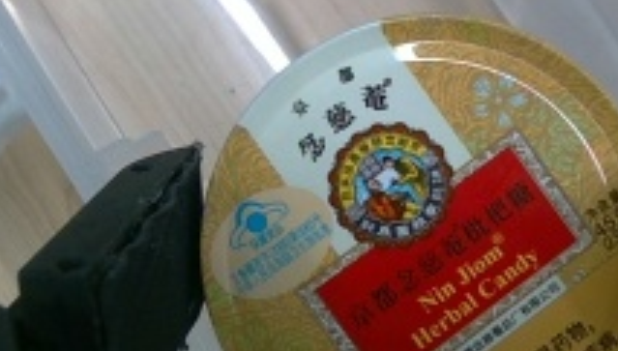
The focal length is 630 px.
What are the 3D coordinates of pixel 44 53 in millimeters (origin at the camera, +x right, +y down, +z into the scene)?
(-105, -49, 262)

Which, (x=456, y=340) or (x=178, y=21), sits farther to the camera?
(x=178, y=21)

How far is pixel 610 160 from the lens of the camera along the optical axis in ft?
0.274

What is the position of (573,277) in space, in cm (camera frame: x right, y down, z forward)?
(3.6, 1.4, 8.4)

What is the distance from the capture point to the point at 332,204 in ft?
0.279

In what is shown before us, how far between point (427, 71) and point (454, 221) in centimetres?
2.1

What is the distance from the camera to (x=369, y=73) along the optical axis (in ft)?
0.278

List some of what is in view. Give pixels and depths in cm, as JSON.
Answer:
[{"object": "candy tin", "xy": [430, 245], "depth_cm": 8.4}]

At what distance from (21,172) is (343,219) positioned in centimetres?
20.6

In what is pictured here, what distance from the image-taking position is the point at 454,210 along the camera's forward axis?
0.084 metres

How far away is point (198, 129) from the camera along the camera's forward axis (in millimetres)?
260

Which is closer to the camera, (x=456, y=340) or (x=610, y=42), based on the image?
(x=456, y=340)

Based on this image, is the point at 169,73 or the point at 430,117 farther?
the point at 169,73

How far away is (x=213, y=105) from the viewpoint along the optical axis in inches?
10.31

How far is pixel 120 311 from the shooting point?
0.232ft

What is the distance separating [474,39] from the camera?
84 millimetres

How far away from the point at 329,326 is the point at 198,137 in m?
0.184

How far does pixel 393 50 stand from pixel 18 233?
8.28 inches
